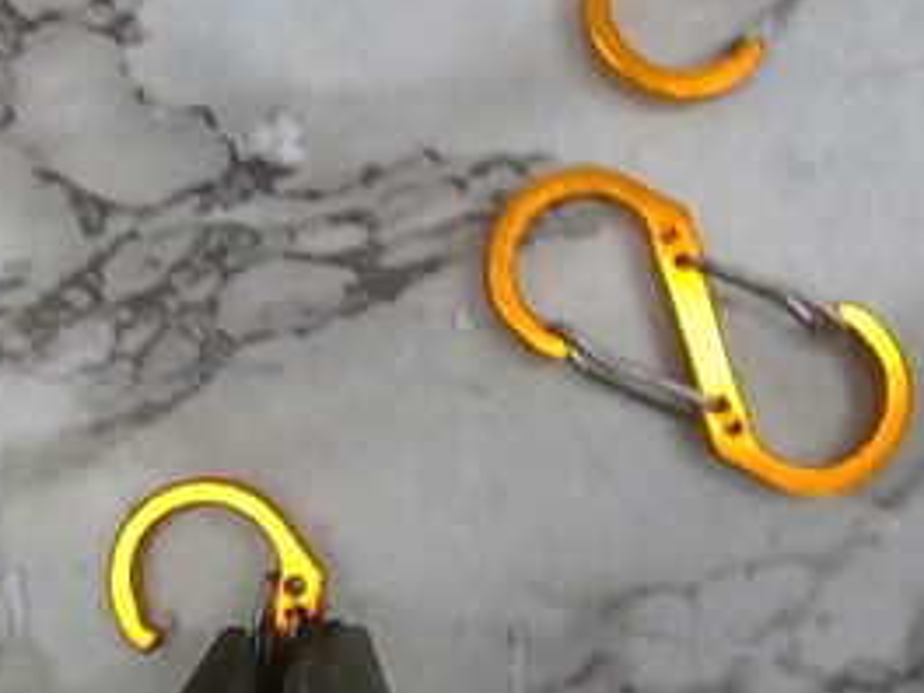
Q: Hit the orange clip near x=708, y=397 sideways toward the nearest side edge of the frame. Which way is that, left or right?
A: right
Q: Suppose a fan blew on the orange clip from the side that faces away from the centre of the picture. Which way would it get pushed, left or right?
A: left
